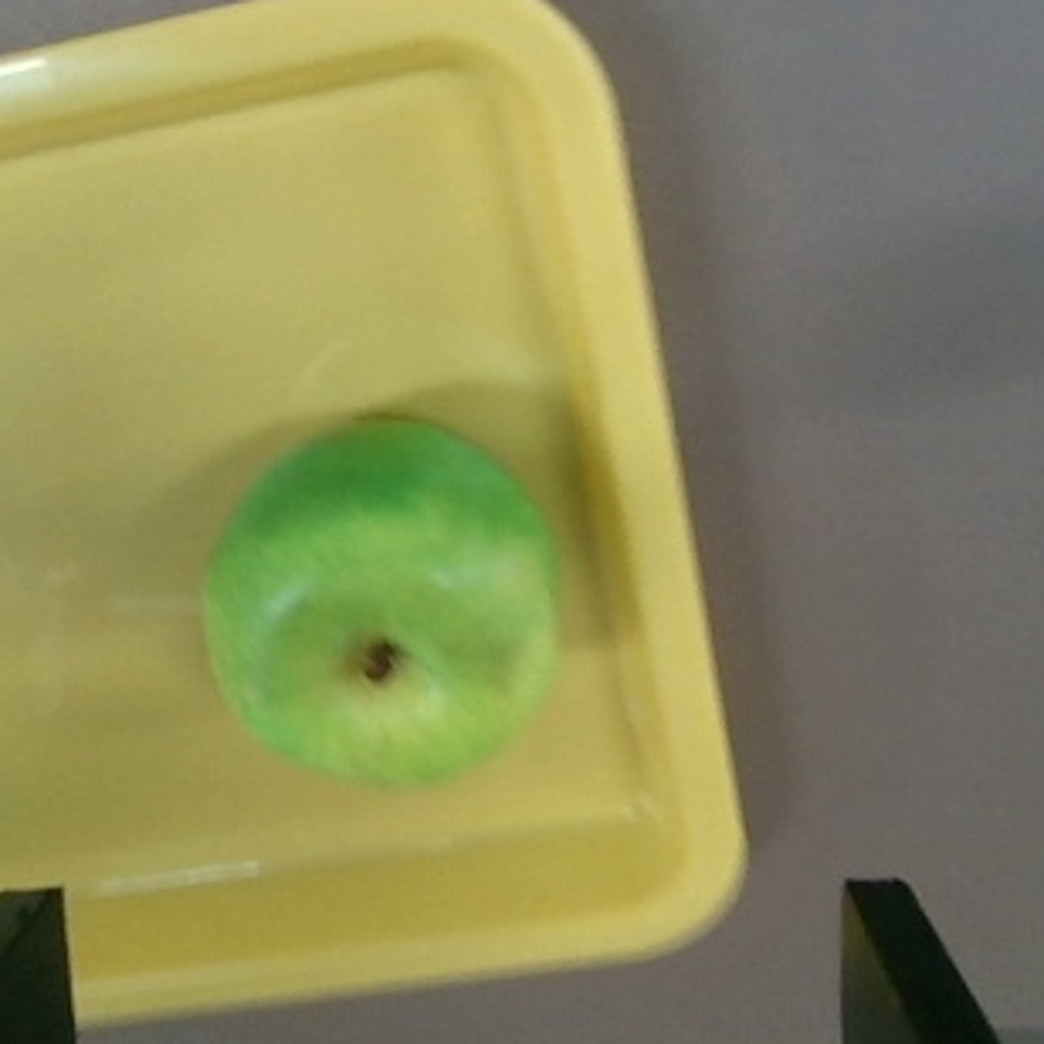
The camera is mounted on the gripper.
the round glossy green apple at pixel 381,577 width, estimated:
7.5 cm
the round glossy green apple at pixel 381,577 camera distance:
26.8 cm
